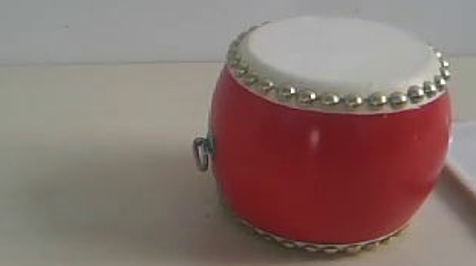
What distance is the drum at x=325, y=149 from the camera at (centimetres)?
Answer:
38.7 cm
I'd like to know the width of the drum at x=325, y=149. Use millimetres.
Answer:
133 mm
